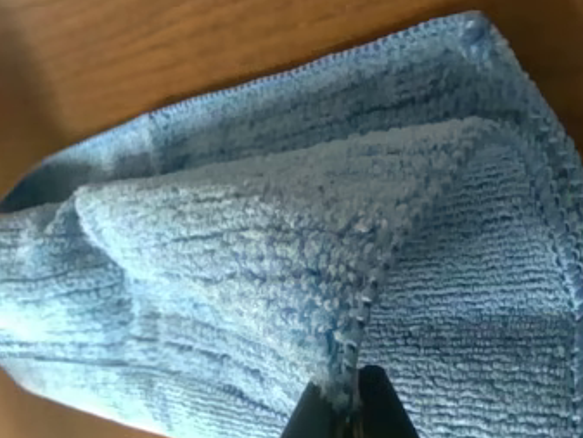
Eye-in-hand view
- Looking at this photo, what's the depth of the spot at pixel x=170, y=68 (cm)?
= 20.2
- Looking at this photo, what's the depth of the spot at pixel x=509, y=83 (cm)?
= 10.8
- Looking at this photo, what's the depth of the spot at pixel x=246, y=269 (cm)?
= 12.0
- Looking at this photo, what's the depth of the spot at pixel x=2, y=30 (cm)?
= 31.0
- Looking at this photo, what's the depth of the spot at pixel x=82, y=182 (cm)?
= 24.5
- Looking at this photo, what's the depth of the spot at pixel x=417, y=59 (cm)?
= 12.3
